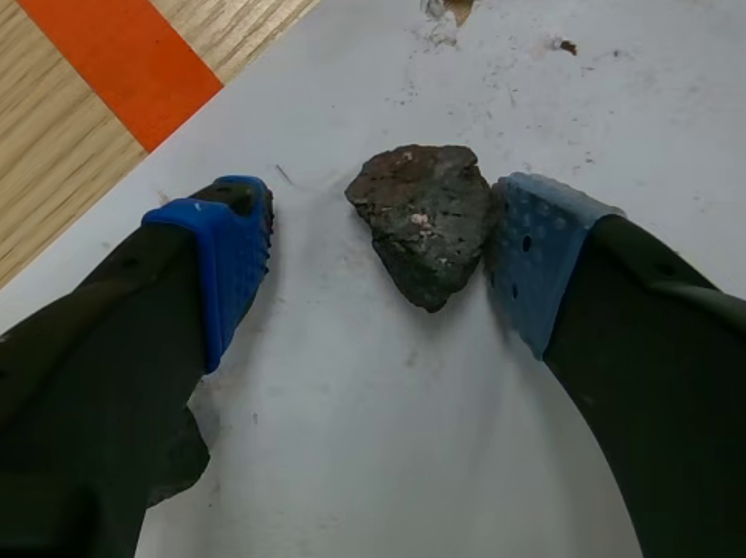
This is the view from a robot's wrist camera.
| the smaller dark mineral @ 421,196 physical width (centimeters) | 2.1 |
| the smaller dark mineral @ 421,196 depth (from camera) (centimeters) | 10.2 |
